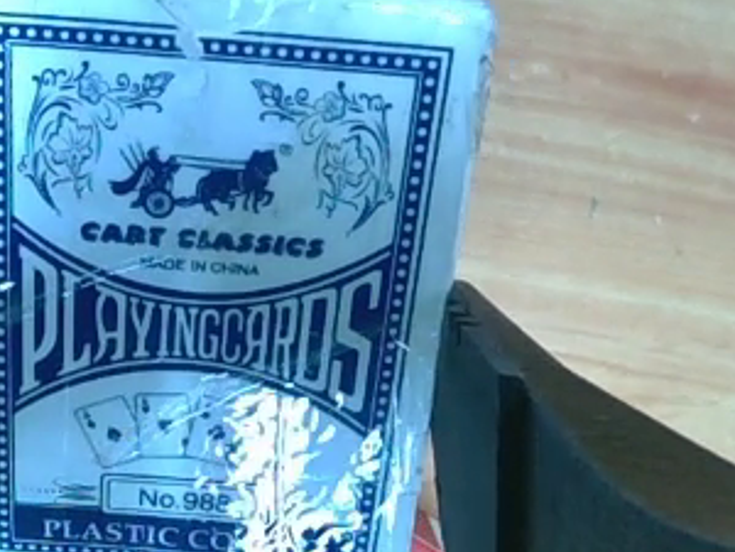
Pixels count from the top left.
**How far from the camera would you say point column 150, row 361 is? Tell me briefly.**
Somewhere near 13.5 cm.

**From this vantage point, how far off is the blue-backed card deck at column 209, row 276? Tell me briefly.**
Somewhere near 13.0 cm.

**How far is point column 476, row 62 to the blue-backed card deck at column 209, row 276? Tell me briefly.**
Looks like 4.1 cm.

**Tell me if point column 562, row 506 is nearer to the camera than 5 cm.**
No.

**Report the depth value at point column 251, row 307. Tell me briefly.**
Maybe 13.3 cm.

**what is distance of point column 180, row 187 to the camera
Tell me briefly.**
Roughly 12.5 cm.

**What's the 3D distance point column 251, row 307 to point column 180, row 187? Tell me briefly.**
Estimated: 1.8 cm.

